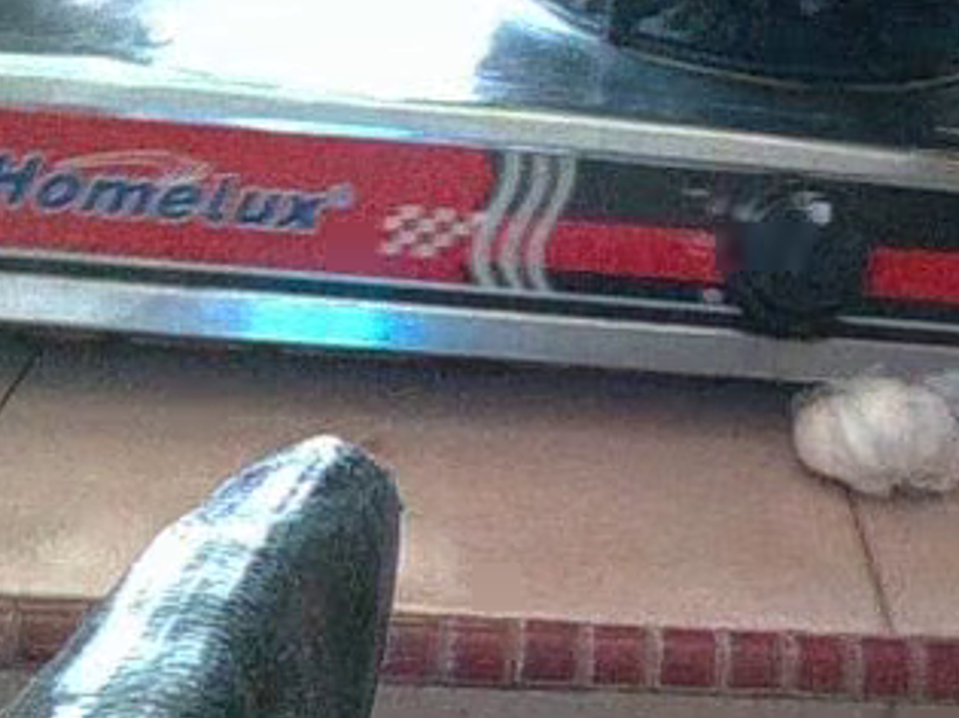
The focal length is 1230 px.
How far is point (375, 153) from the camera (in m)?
0.39
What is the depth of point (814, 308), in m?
0.39
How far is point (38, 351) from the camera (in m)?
0.41
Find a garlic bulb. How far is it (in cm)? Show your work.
Pixel: (878, 433)
Opposite edges: (882, 378), (882, 494)
Size in pixels = 494 − 378 = 116 px
True size ≈ 3.7 cm
Depth = focal length × true size / size in pixels = 1230 × 3.7 / 116 = 39.2 cm
